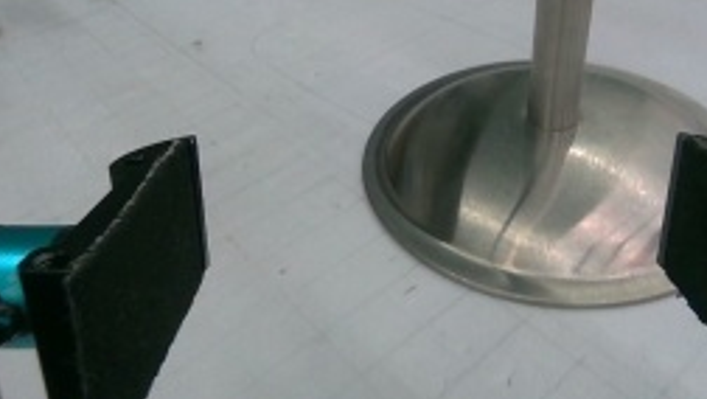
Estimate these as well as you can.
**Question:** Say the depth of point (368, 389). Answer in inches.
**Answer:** 6.9 in

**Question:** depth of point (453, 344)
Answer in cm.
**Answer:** 18.3 cm

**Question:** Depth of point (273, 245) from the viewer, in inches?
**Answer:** 8.8 in

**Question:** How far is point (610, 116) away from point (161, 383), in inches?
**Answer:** 7.5 in

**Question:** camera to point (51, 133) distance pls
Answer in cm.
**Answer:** 29.8 cm

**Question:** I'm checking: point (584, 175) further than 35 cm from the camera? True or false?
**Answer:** false

